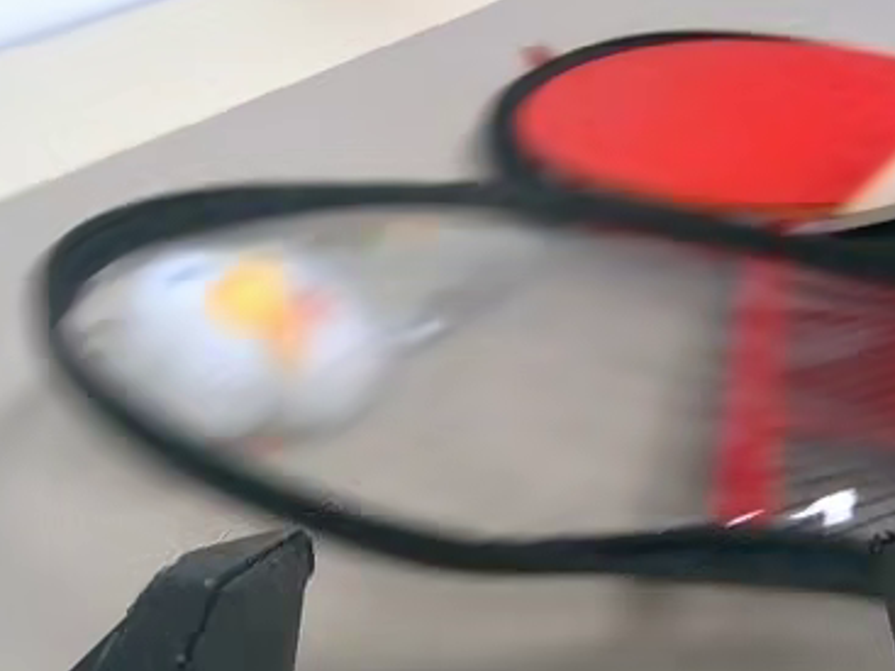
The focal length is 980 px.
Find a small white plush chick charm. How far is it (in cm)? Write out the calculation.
Pixel: (237, 342)
Opposite edges: (243, 253), (248, 436)
Size in pixels = sqrt((248 - 243)^2 + (436 - 253)^2) = 183 px
Actual size ≈ 4.1 cm
Depth = focal length * actual size / size in pixels = 980 * 4.1 / 183 = 22.0 cm
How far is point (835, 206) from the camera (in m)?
0.294
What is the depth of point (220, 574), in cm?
7.9
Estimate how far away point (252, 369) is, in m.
0.211
